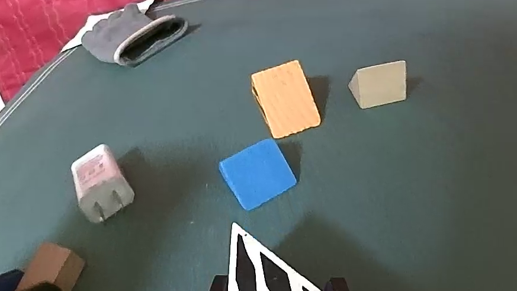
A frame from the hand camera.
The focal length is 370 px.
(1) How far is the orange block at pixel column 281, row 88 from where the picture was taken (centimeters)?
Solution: 20.6 cm or so.
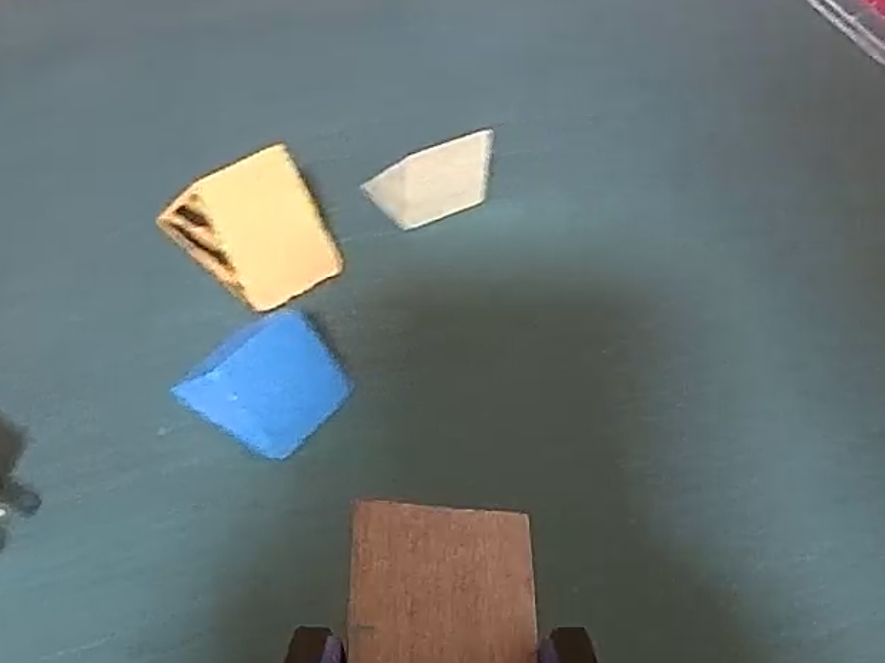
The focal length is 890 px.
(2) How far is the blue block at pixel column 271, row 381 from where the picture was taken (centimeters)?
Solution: 20.6 cm or so.
